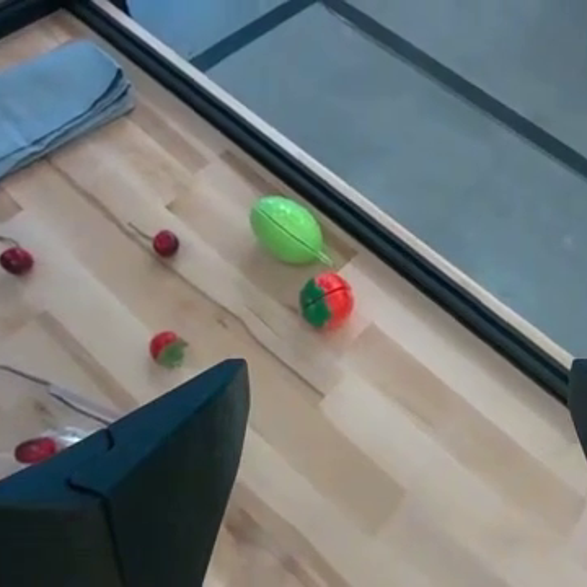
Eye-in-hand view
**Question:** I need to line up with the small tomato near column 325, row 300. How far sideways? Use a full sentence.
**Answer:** The side offset from the fingertips to the small tomato near column 325, row 300 works out to 5.0cm to the left.

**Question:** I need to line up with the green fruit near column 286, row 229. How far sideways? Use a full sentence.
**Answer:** The side offset from the fingertips to the green fruit near column 286, row 229 works out to 8.5cm to the left.

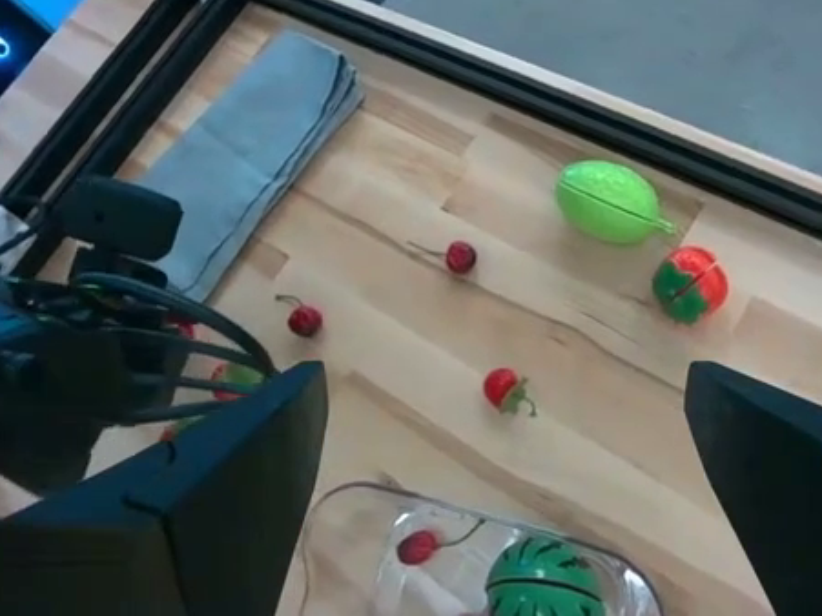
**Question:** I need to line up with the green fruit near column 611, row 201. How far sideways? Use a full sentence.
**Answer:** The side offset from the fingertips to the green fruit near column 611, row 201 works out to 7.9cm to the right.

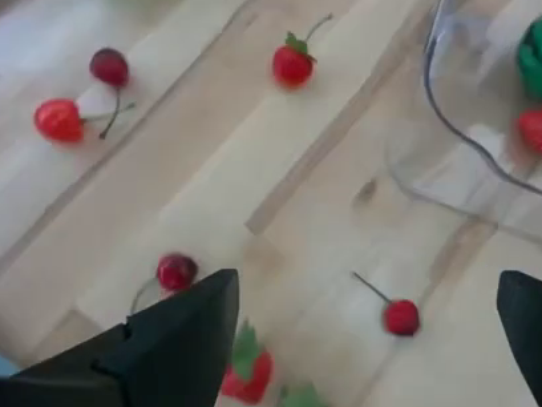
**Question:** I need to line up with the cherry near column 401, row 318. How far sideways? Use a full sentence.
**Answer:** The side offset from the fingertips to the cherry near column 401, row 318 works out to 3.1cm to the right.

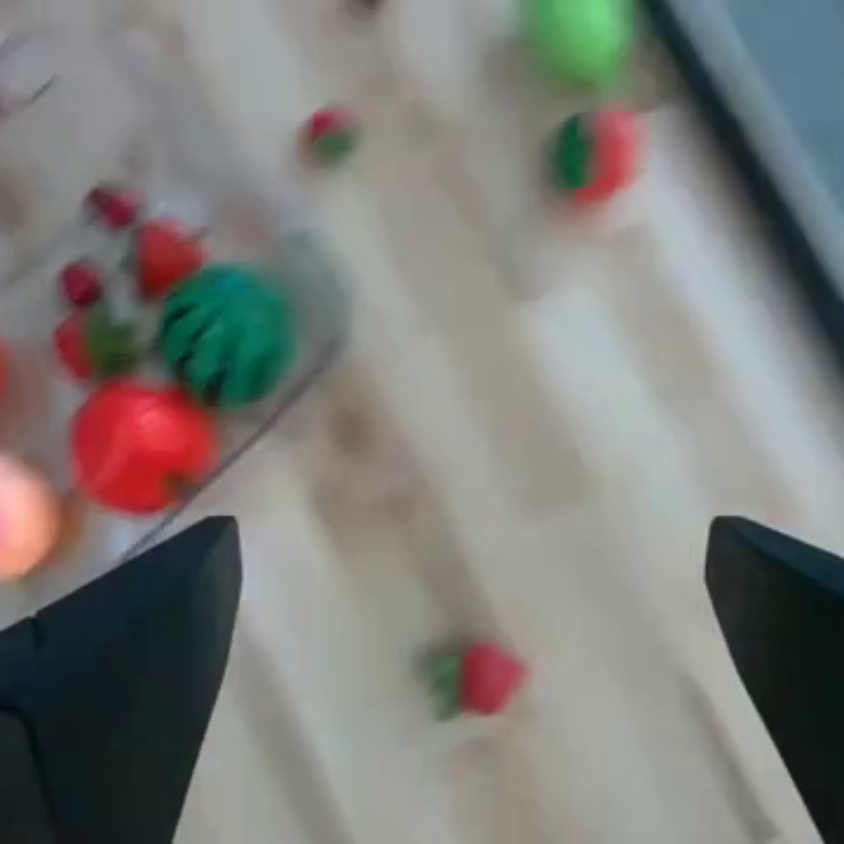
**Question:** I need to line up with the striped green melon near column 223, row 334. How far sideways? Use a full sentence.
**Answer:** The side offset from the fingertips to the striped green melon near column 223, row 334 works out to 9.1cm to the left.

